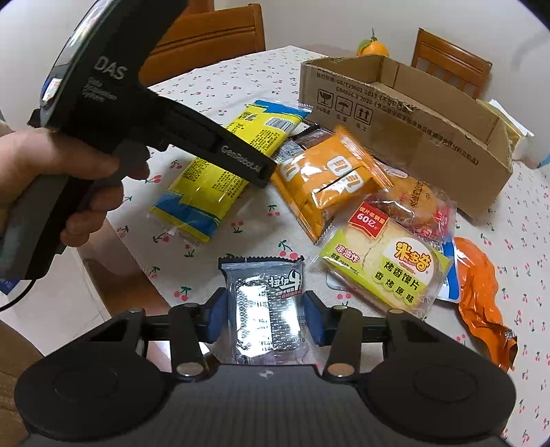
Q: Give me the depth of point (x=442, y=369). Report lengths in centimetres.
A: 4.7 centimetres
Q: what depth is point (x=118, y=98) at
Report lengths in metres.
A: 0.088 metres
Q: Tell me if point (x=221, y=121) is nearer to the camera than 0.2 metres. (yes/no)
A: no
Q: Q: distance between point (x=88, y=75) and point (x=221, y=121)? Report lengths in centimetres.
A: 24.0 centimetres
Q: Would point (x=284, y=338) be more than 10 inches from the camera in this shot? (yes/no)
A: no
